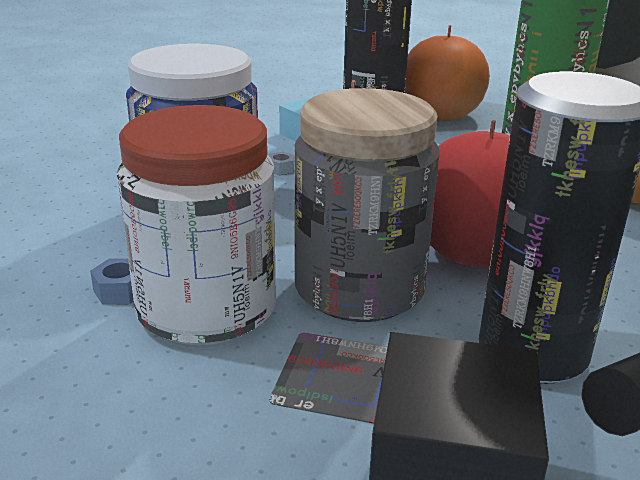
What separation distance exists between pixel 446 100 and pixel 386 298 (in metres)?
0.296

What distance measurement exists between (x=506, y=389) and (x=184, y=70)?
0.256 meters

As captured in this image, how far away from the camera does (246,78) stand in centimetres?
42.0

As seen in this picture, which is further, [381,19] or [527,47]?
[381,19]

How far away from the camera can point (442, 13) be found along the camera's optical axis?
1.046 meters

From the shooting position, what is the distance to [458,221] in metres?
0.383

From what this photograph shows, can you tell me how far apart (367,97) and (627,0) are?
32.8 cm

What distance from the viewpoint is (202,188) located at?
12.20 inches

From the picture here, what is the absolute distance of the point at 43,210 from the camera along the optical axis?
1.563ft

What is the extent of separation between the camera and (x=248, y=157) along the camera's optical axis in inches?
12.41

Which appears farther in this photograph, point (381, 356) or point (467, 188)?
point (467, 188)

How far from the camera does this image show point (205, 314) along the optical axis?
33.7 centimetres

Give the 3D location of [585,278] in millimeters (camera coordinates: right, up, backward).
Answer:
(111, -16, -300)

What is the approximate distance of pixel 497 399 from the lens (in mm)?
242

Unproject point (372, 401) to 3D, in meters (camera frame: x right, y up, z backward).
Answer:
(0.023, -0.072, -0.318)

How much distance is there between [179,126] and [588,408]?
21.0 cm

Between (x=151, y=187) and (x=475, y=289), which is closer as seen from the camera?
(x=151, y=187)
